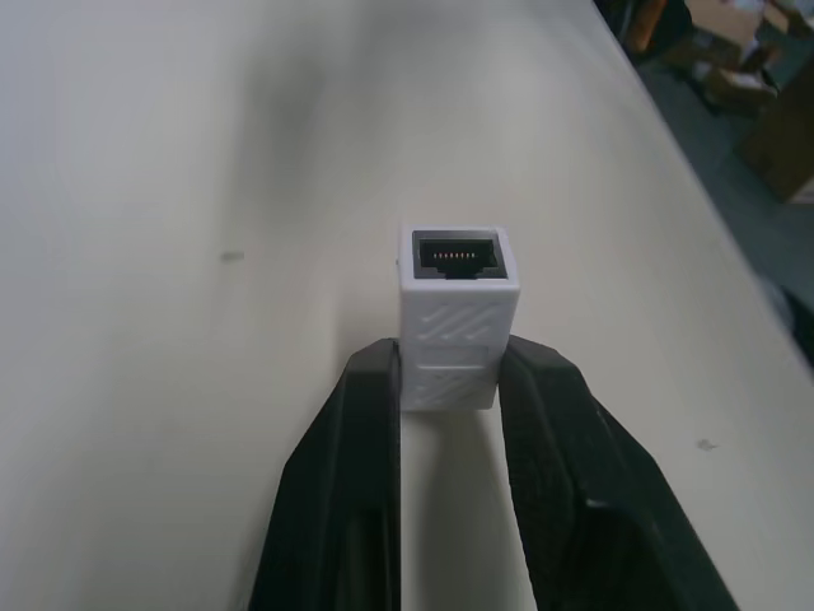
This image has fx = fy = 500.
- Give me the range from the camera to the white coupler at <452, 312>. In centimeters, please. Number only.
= 8.5
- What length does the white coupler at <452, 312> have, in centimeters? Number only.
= 3.6
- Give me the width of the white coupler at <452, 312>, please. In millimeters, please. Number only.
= 19
